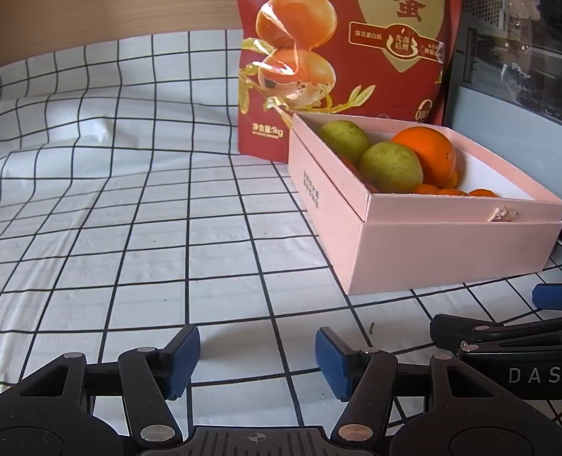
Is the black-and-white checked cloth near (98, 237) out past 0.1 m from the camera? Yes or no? Yes
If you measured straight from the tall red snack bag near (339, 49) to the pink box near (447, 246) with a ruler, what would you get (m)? 0.238 m
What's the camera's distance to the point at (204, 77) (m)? 0.400 m
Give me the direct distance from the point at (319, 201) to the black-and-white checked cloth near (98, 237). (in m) 0.176 m
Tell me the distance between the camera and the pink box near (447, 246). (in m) 0.189 m
